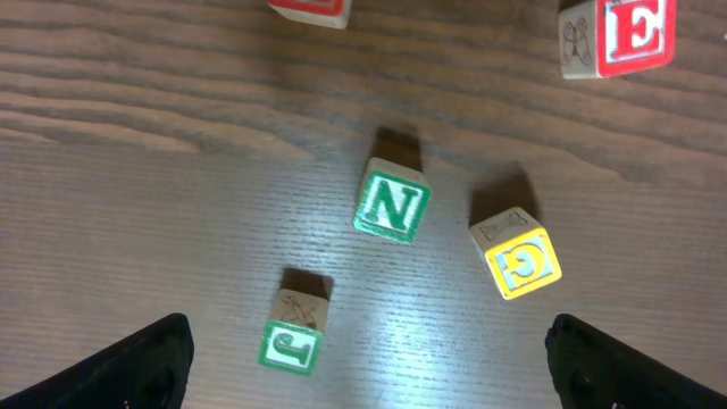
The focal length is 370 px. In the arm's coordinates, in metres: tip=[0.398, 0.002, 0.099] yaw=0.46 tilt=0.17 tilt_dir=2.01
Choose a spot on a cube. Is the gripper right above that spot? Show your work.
Cube: at (511, 238)
Spot straight below the gripper: (364, 230)
Gap right in the picture ≈ 0.069 m
Gap up in the picture ≈ -0.004 m
Picture right, in the arm's axes = (cos(yaw), sin(yaw)) = (cos(0.46), sin(0.46)) = (0.896, 0.444)
Picture up, in the arm's axes = (-sin(yaw), cos(yaw)) = (-0.444, 0.896)
Move = gap right × picture right + gap up × picture up = 0.069 × (0.896, 0.444) + (-0.004) × (-0.444, 0.896) = (0.064, 0.027) m
New position = tip + move = (0.398, 0.002) + (0.064, 0.027) = (0.462, 0.029) m
Length of the move = √(0.064² + 0.027²) = 0.069 m
Lined up (within 0.02 m)? 0.069 ≥ 0.02, so no
